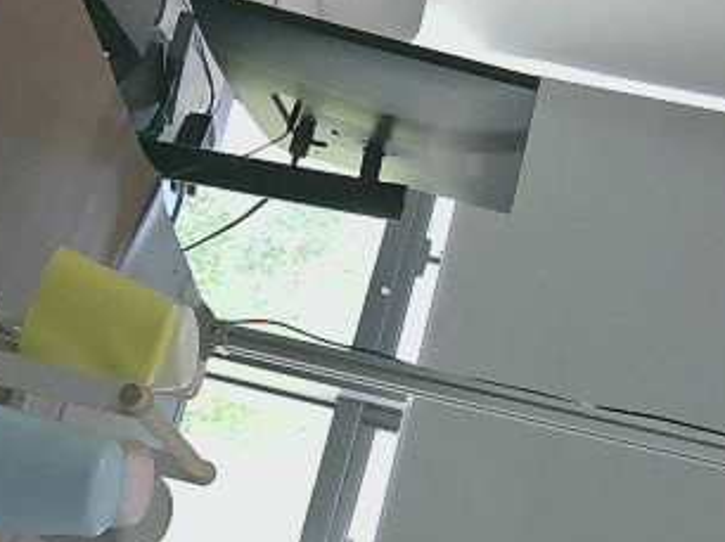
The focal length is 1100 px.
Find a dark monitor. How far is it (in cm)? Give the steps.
Pixel: (425, 119)
Edges: (222, 67), (522, 148)
Apparent span = sqrt((522 - 222)**2 + (148 - 67)**2) = 311 px
Real span ~ 31.1 cm
Depth = focal length * real span / apparent span = 1100 * 31.1 / 311 = 110.0 cm
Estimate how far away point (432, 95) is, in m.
1.008
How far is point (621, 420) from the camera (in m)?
1.328
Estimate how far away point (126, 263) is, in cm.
106.0
